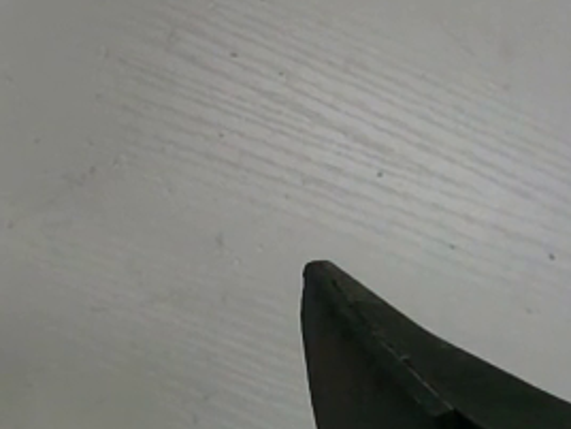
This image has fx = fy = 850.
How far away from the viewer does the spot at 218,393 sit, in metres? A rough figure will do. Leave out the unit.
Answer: 0.29
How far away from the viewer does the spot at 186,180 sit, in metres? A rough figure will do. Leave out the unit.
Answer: 0.29
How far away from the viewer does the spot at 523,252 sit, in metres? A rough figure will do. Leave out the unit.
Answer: 0.31
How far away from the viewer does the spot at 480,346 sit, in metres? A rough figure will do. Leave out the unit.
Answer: 0.30
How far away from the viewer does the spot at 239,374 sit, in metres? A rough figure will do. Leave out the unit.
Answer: 0.29
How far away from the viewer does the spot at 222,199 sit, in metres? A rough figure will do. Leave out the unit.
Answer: 0.29
